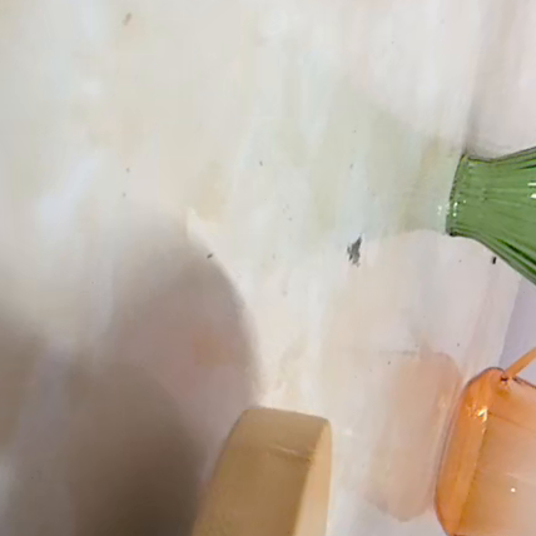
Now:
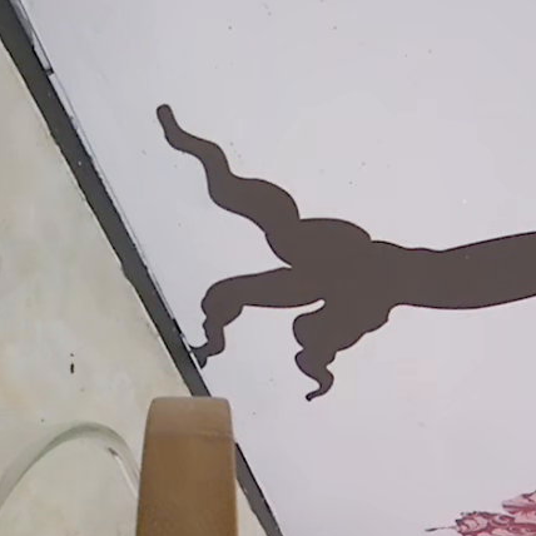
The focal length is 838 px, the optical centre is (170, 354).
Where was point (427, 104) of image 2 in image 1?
out of view
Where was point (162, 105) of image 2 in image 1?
out of view
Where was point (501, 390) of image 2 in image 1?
out of view
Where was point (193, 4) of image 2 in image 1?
out of view
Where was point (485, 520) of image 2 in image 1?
out of view
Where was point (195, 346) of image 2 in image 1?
out of view
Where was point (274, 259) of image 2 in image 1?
out of view
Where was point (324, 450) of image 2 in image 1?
out of view
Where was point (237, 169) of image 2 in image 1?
out of view
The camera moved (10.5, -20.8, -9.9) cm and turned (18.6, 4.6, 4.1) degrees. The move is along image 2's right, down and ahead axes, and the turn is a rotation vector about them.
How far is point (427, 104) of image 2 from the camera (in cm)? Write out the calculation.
Same point in image 1: out of view, so can't triangulate
Depth by eye ≈ 34.6 cm
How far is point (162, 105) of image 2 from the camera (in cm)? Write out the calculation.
Same point in image 1: out of view, so can't triangulate
Depth by eye ≈ 36.9 cm
